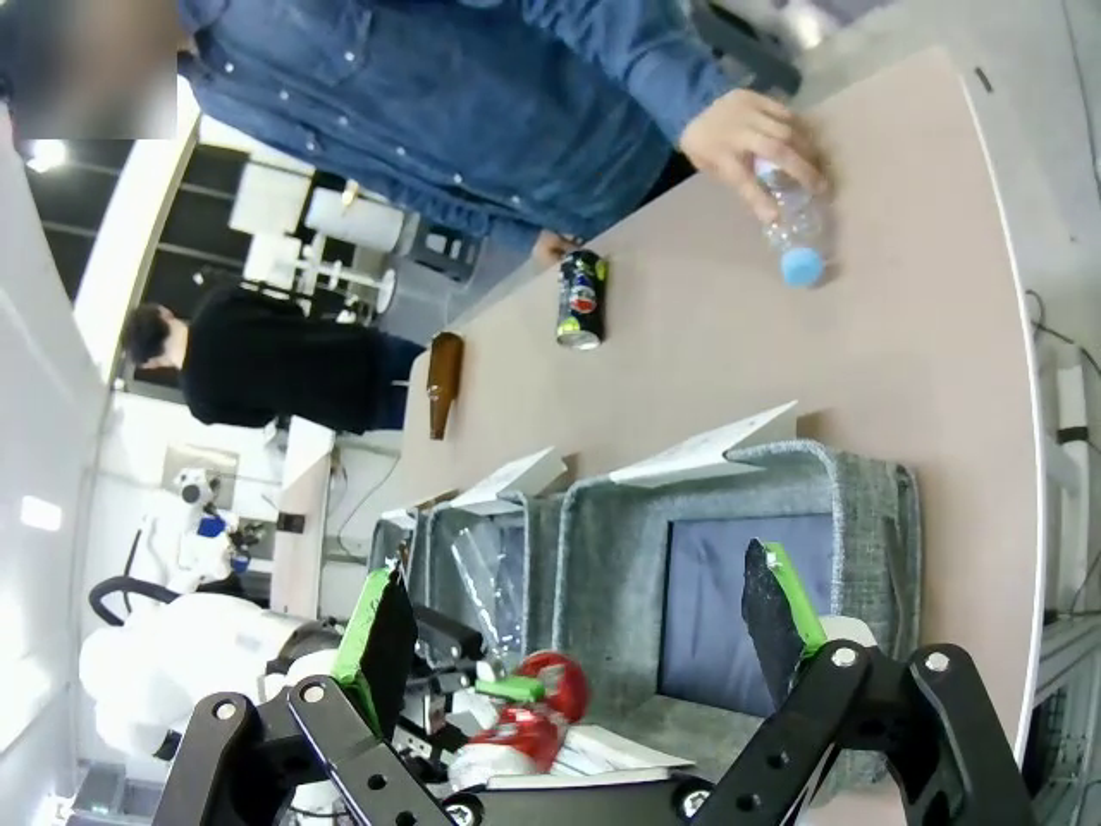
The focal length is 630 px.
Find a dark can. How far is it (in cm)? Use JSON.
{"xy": [584, 298], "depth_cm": 71.9}
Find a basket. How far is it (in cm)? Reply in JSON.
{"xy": [861, 518], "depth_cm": 31.6}
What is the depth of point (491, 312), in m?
1.03
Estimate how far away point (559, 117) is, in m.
0.72
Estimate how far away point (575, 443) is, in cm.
74.2
